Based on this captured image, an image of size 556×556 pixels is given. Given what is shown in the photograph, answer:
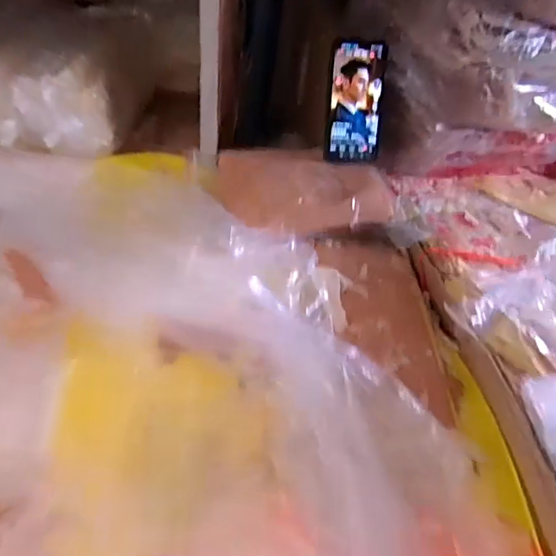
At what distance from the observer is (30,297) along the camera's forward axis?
52.0cm

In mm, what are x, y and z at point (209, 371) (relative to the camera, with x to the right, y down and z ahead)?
(-65, 89, 482)

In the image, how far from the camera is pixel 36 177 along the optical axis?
2.071ft

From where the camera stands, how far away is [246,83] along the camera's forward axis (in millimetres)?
846

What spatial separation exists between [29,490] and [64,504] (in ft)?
0.10

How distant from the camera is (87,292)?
1.639 feet

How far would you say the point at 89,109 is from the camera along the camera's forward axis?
658 mm

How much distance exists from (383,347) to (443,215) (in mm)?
229

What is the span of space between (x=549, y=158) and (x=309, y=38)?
0.41 m

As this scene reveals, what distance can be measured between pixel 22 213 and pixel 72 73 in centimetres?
20.6

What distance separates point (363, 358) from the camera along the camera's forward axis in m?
0.47

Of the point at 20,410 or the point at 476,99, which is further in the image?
the point at 476,99

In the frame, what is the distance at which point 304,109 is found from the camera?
863 mm

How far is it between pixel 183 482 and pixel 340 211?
0.36 m

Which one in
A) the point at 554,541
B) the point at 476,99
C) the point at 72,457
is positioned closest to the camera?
the point at 554,541

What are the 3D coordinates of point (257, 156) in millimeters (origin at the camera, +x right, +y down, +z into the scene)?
(-29, -175, 728)

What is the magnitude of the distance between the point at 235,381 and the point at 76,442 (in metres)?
0.15

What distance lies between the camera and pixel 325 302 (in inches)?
21.28

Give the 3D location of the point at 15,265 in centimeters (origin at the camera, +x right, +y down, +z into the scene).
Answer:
(-28.4, -1.3, 54.8)

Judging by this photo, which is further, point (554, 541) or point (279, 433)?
point (279, 433)

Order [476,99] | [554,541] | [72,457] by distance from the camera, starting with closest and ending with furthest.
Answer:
[554,541] < [72,457] < [476,99]

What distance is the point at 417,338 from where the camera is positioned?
21.31 inches
